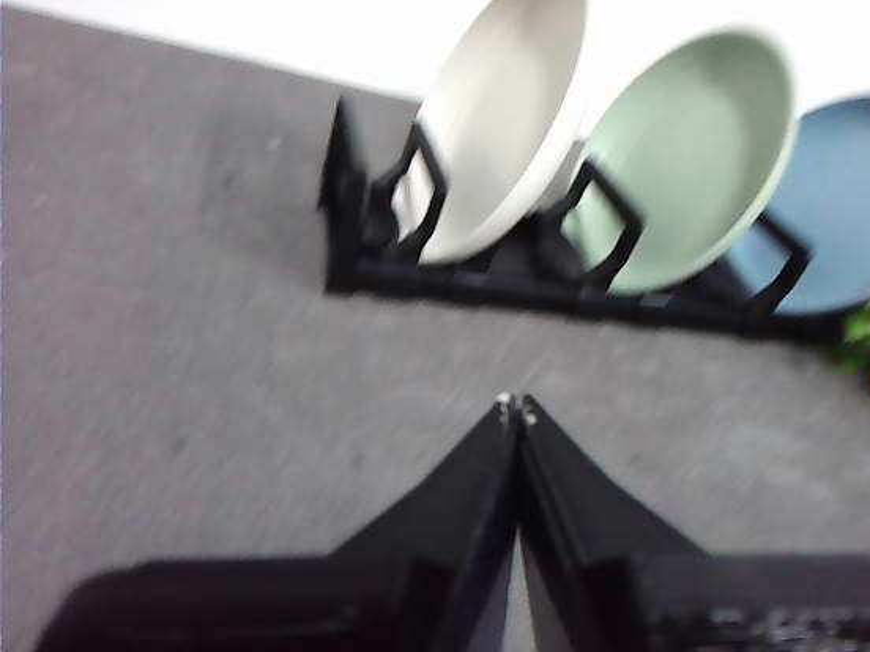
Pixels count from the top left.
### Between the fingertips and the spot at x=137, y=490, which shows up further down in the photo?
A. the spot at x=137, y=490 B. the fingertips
A

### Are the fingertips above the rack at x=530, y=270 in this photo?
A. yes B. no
B

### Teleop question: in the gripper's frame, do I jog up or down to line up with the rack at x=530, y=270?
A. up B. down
B

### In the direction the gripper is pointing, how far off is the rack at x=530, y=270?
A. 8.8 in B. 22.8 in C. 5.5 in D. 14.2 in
D

